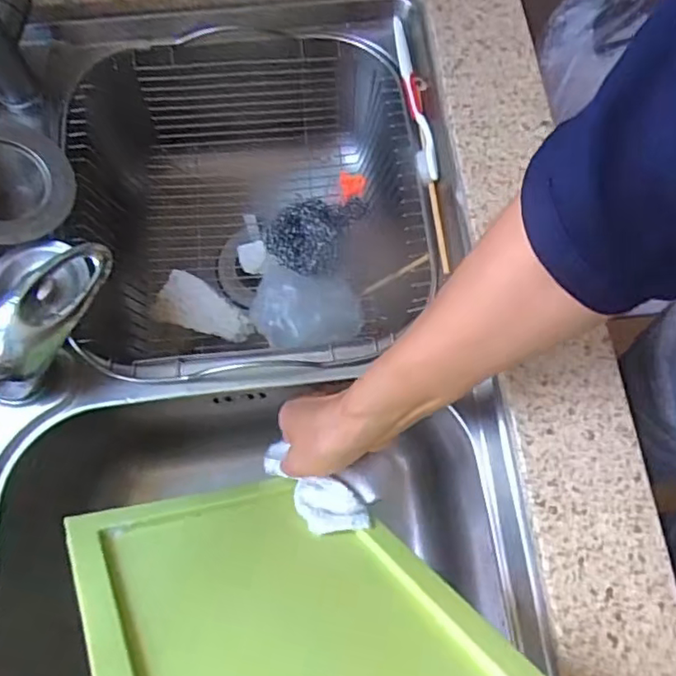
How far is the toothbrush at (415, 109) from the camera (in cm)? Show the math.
Opposite edges: (395, 16), (434, 181)
Real span parallel to the image plane ~ 15.9 cm
Span in the image = sqrt((434 - 395)**2 + (181 - 16)**2) = 170 px
Focal length ~ 590 px
Depth = focal length * real span / span in the image = 590 * 15.9 / 170 = 55.2 cm
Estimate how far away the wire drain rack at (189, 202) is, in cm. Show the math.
Opposite edges: (64, 227), (426, 227)
Real span parallel to the image plane ~ 36.0 cm
Span in the image = 426 - 64 = 362 px
Depth = focal length * real span / span in the image = 590 * 36.0 / 362 = 58.7 cm
